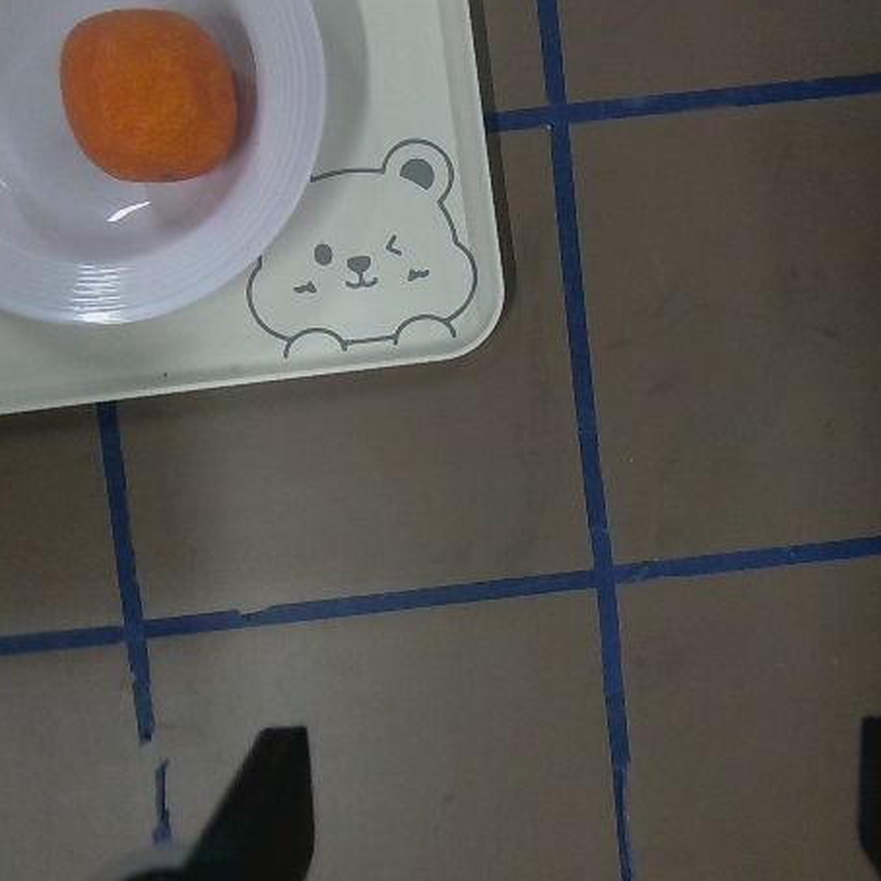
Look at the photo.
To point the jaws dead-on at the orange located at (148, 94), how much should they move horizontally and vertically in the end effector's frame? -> 0.175 meters left, 0.173 meters up
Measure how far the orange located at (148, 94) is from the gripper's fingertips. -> 0.359 meters
